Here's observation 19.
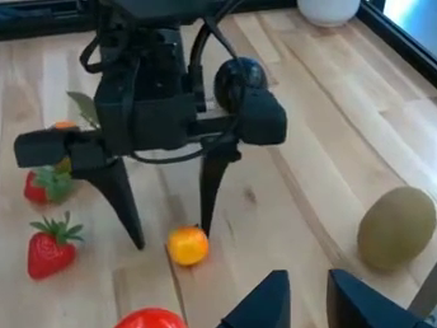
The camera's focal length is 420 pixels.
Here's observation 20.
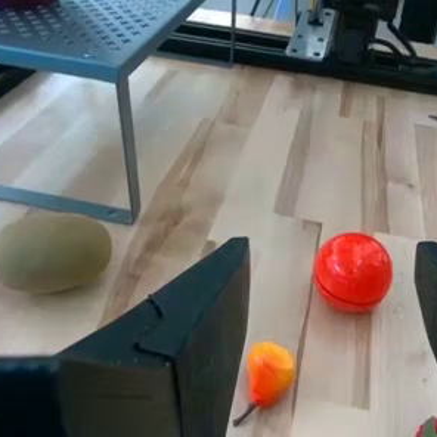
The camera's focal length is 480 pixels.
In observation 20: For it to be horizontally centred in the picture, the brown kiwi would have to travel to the right.
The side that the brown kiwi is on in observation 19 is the right.
